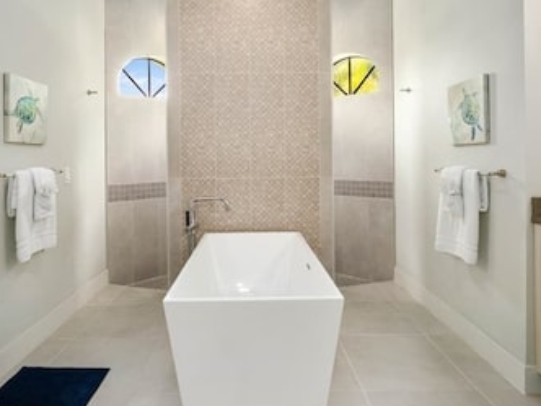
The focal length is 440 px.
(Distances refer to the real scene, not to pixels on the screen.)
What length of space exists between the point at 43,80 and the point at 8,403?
1964mm

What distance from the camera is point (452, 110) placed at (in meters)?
2.95

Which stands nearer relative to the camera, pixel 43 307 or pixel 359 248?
pixel 43 307

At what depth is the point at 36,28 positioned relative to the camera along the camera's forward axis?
2.76 meters

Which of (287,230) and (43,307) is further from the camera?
(287,230)

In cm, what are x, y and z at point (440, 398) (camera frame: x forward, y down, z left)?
(234, 98, -86)

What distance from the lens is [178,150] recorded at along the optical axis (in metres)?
3.63

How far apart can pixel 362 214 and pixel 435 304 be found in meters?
1.34

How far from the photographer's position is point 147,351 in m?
2.86

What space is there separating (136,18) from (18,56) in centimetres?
196

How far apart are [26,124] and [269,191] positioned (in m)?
1.91

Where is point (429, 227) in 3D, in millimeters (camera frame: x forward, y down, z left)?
(3586, 180, -1273)

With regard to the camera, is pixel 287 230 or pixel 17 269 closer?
pixel 17 269

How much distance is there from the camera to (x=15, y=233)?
8.28ft

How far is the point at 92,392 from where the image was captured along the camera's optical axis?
2363 millimetres

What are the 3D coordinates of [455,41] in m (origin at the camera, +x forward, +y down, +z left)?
(2.94, -1.11, -1.26)

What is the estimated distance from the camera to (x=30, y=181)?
99.8 inches

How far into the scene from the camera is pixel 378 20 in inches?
171

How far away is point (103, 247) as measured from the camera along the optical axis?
4136 mm

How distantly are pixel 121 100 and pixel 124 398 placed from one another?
9.47 feet

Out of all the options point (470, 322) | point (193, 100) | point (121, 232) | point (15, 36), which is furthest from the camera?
point (121, 232)

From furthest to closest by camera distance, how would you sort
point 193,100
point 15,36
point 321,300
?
point 193,100
point 15,36
point 321,300

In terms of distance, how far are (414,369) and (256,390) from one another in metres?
1.04
